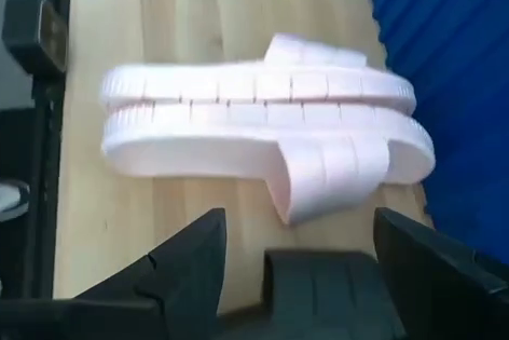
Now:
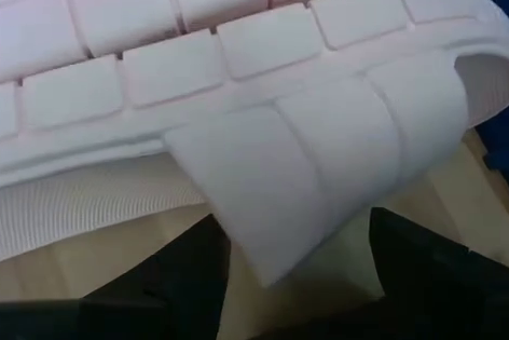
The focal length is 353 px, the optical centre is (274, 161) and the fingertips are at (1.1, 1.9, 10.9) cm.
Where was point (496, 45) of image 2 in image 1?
[409, 139]
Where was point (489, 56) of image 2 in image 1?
[405, 142]
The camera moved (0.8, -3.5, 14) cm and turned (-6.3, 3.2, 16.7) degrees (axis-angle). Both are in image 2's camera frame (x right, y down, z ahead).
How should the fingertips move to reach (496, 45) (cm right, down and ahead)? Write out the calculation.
Same point in image 1: (409, 139)
Lens distortion: small
Without the rotation = (409, 139) rotated by (6.3, -3.2, -16.7) degrees = (372, 66)
Parallax in x = 372 − 496 = -124 px
Pixels from centre = 372 − 274 = 98 px
Depth = (focal length × move right − pixels from centre × move ahead) ÷ parallax = (353 × 0.8 − 98 × 14) ÷ (-124) = (282.4 − 1372) ÷ (-124) = -1089.6 ÷ (-124) = 8.8 cm
Right of the camera = (x − centre x) × depth ÷ focal length = (496 − 274) × 8.8 ÷ 353 = 5.5 cm
Down from the camera = (y − centre y) × depth ÷ focal length = (45 − 161) × 8.8 ÷ 353 = -2.9 cm
From the fingertips = (right, down, depth) − fingertips = (5.5, -2.9, 8.8) − (1.1, 1.9, 10.9) = (4.4, -4.8, -2.1) cm
If I closed now, would that point be between the fingertips? no
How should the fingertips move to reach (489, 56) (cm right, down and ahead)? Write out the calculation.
Same point in image 1: (405, 142)
Lens distortion: small
Without the rotation = (405, 142) rotated by (6.3, -3.2, -16.7) degrees = (369, 70)
Parallax in x = 369 − 489 = -120 px
Pixels from centre = 369 − 274 = 95 px
Depth = (focal length × move right − pixels from centre × move ahead) ÷ parallax = (353 × 0.8 − 95 × 14) ÷ (-120) = (282.4 − 1330) ÷ (-120) = -1047.6 ÷ (-120) = 8.7 cm
Right of the camera = (x − centre x) × depth ÷ focal length = (489 − 274) × 8.7 ÷ 353 = 5.3 cm
Down from the camera = (y − centre y) × depth ÷ focal length = (56 − 161) × 8.7 ÷ 353 = -2.6 cm
From the fingertips = (right, down, depth) − fingertips = (5.3, -2.6, 8.7) − (1.1, 1.9, 10.9) = (4.2, -4.5, -2.2) cm
If I closed now, would that point be between the fingertips? no
